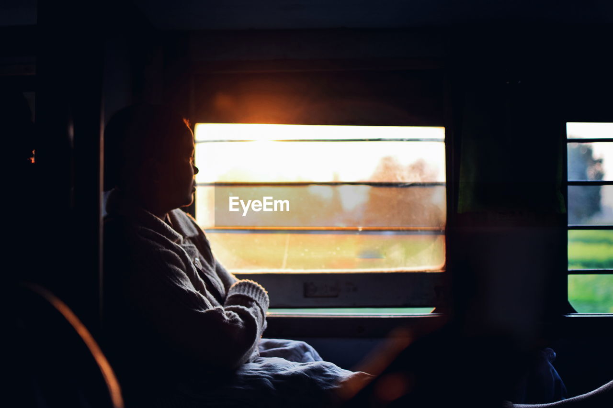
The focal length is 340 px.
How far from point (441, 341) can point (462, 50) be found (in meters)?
1.80

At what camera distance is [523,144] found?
1954mm

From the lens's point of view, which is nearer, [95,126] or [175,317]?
[95,126]

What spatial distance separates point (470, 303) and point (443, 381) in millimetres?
1347

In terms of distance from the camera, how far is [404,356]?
2.78 feet

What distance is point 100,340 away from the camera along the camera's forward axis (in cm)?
62

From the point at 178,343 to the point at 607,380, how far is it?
99.6 inches

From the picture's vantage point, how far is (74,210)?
1.96 ft

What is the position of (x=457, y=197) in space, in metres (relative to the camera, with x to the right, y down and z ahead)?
(0.90, -0.04, 2.04)

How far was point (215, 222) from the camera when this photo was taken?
2.16 metres

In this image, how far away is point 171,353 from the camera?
0.85 meters

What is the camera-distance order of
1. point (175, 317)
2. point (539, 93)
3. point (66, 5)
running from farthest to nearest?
point (539, 93)
point (175, 317)
point (66, 5)

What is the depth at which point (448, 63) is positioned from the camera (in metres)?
2.02

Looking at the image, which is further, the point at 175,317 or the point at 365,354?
the point at 365,354

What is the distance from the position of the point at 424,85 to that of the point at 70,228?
2.00 meters

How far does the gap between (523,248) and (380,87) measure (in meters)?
1.27

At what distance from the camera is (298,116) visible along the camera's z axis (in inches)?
81.9

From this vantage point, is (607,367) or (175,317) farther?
(607,367)

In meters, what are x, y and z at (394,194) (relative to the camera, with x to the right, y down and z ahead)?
(0.54, -0.06, 2.10)

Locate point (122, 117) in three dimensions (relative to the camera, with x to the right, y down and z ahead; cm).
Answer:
(-54, -25, 100)

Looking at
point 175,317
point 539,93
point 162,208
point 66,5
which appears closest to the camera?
point 66,5

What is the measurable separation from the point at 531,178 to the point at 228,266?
186 cm

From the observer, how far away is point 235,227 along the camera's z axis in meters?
2.16
